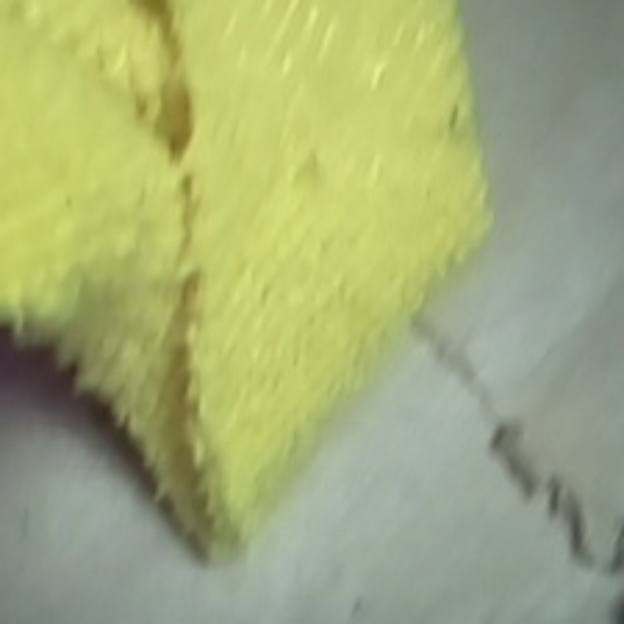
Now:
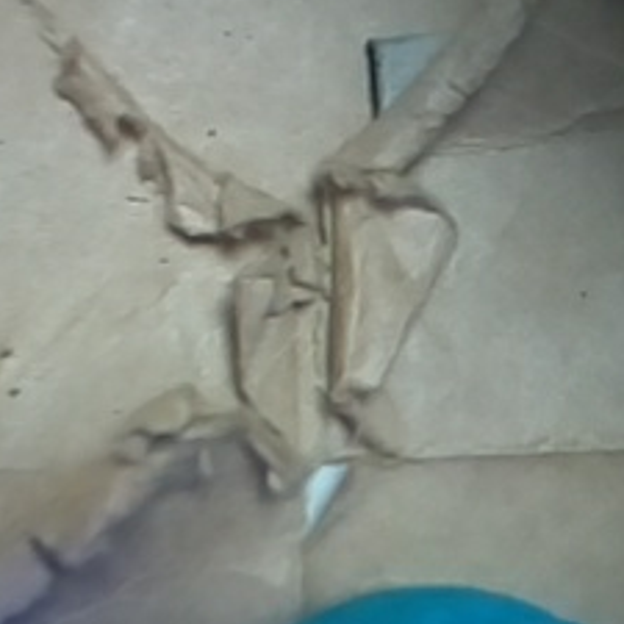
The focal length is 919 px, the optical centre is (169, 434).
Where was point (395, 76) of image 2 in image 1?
out of view
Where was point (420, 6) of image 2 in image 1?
out of view
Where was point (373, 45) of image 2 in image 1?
out of view
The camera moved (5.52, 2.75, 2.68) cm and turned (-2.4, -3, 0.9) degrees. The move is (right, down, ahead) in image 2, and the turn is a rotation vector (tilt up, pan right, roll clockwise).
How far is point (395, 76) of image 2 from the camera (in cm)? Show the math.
In image 1: out of view, so can't triangulate
Depth by eye ≈ 8.3 cm
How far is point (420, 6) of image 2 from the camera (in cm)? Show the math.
In image 1: out of view, so can't triangulate
Depth by eye ≈ 8.4 cm
